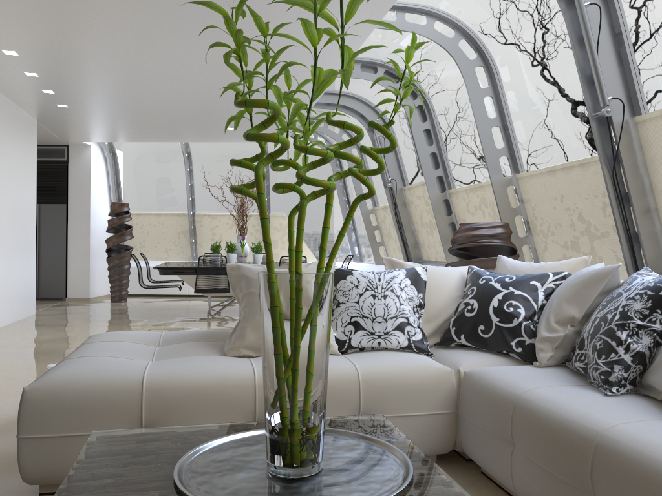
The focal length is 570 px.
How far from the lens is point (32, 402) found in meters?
2.24

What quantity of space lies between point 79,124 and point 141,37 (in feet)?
14.0

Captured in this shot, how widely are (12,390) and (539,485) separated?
3.57 m

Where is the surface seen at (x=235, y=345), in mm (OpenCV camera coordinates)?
(-469, 482, 2819)

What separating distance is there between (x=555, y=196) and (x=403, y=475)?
4091mm

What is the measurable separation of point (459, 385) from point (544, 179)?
3055 millimetres

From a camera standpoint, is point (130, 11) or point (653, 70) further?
point (130, 11)

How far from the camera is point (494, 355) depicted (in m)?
2.82

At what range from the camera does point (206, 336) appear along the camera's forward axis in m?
3.37

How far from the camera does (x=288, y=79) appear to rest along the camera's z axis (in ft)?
5.76

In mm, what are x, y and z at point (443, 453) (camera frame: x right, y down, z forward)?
(517, 946, 2643)

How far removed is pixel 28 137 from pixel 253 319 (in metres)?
6.89

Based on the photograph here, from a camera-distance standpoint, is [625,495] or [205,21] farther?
[205,21]

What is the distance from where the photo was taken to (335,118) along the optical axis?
31.7 feet

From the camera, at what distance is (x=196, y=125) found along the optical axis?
29.1 ft

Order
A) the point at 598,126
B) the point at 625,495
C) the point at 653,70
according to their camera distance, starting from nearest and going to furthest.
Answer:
the point at 625,495
the point at 653,70
the point at 598,126

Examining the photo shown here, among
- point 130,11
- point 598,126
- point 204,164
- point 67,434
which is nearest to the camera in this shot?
point 67,434

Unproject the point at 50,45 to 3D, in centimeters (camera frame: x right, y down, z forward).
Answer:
(-264, -191, 540)

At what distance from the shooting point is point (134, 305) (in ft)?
32.8

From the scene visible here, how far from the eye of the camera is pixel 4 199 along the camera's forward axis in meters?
7.20

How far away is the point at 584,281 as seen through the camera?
8.25ft

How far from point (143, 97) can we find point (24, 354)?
11.5 ft

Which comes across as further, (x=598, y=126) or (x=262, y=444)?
(x=598, y=126)
